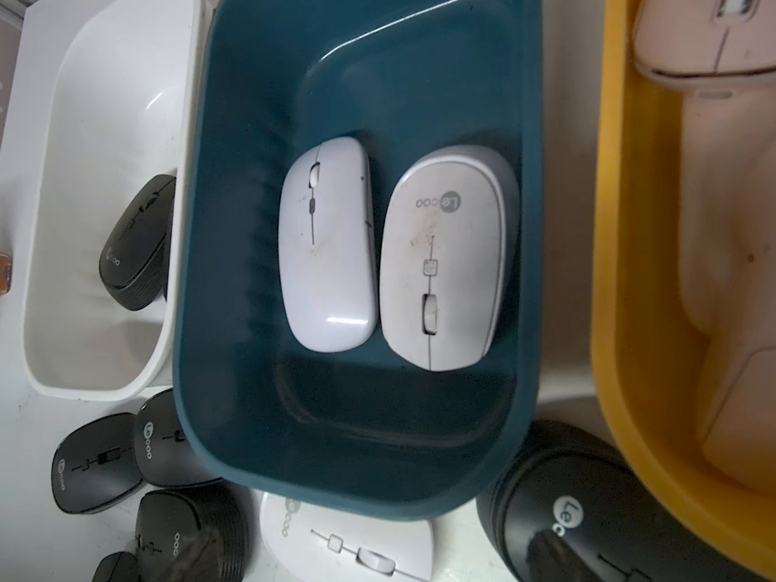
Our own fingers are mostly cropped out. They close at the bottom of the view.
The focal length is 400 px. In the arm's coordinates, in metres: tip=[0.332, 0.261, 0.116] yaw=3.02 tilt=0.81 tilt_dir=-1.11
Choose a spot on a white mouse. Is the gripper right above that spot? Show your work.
White mouse: at (339, 564)
Going straight down, the gripper lands at: (434, 516)
Gap right in the picture ≈ -0.063 m
Gap up in the picture ≈ -0.036 m
Picture right, in the arm's axes = (cos(yaw), sin(yaw)) = (cos(3.02), sin(3.02)) = (-0.993, 0.121)
Picture up, in the arm's axes = (-sin(yaw), cos(yaw)) = (-0.121, -0.993)
Move = gap right * picture right + gap up * picture up = -0.063 * (-0.993, 0.121) + (-0.036) * (-0.121, -0.993) = (0.067, 0.028) m
New position = tip + move = (0.332, 0.261) + (0.067, 0.028) = (0.399, 0.289) m
Distance to move = sqrt(0.067^2 + 0.028^2) = 0.073 m
Lined up (within 0.02 m)? 0.073 >= 0.02, so no
